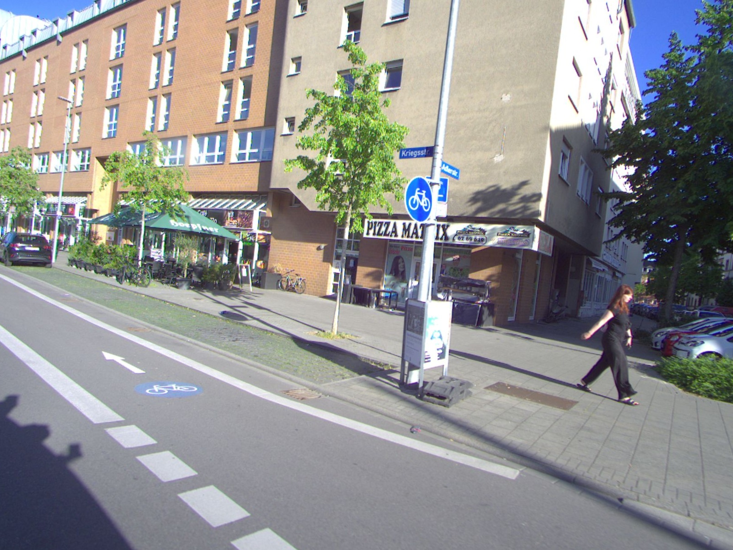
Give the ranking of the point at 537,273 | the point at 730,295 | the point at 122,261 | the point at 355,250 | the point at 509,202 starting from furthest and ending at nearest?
the point at 730,295 → the point at 355,250 → the point at 537,273 → the point at 122,261 → the point at 509,202

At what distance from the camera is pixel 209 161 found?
2874 cm

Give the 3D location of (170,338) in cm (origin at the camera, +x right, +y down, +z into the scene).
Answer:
(-403, 127, 944)

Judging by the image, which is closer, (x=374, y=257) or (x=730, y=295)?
(x=374, y=257)

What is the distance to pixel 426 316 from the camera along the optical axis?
6.09 meters

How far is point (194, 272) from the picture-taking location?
739 inches

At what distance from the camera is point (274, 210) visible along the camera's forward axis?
23.5 m

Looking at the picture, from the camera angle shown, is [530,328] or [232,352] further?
[530,328]

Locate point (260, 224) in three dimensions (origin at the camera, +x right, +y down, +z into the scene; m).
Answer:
(-5.72, -2.65, 24.91)

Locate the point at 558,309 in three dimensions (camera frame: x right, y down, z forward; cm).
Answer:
(930, 158, 2153)

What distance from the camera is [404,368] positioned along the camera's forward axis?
6.67 m

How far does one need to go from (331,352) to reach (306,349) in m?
0.56

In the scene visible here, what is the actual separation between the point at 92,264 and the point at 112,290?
5964 mm

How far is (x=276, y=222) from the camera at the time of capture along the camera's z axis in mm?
23848

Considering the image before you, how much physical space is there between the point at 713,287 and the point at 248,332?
272 feet

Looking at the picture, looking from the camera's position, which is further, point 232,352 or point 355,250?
point 355,250

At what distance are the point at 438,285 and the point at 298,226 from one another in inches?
325

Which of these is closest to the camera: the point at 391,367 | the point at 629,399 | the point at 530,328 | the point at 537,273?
the point at 629,399

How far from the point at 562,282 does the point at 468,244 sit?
12.4m

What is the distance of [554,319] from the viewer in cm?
2137

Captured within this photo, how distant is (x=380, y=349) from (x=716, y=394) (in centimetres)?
627

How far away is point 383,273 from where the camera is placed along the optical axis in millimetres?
19816

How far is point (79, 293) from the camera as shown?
15072 mm
